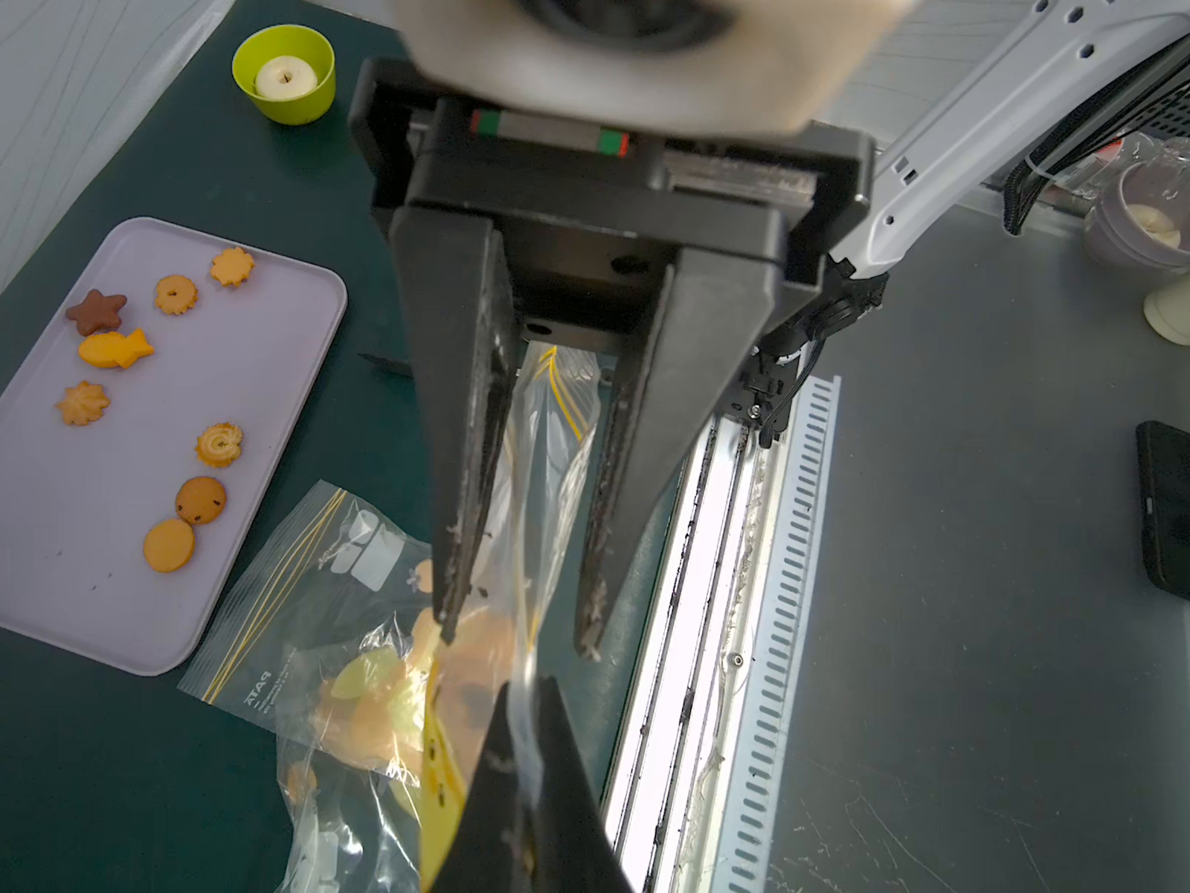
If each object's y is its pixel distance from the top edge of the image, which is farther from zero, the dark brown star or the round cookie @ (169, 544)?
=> the round cookie
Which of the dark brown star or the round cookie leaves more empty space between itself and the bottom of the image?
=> the dark brown star
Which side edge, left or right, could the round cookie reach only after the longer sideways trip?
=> right
